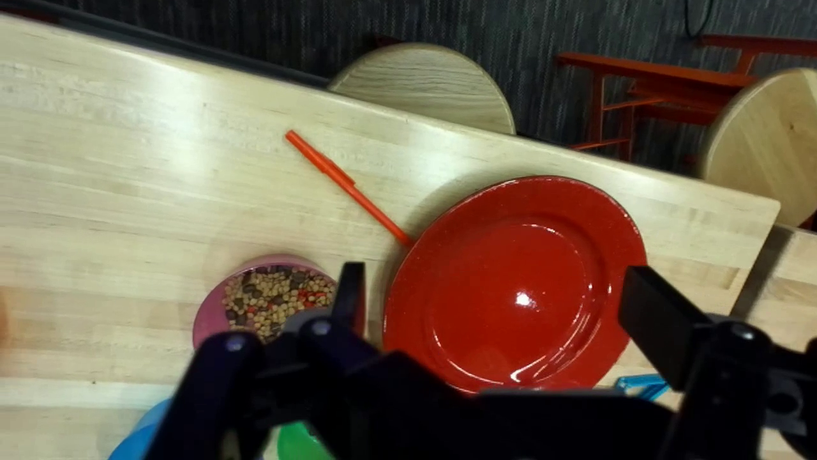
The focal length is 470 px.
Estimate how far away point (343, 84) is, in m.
0.664
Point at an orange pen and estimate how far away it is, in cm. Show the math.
Location: (324, 165)
Endpoints: (288, 131), (412, 243)
Size in pixels = √((412 − 288)² + (243 − 131)²) = 167 px
True size ≈ 13.4 cm
Distance from the camera = focal length × true size / size in pixels = 470 × 13.4 / 167 = 37.7 cm
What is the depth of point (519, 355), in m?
0.464
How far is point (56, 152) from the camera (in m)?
0.316
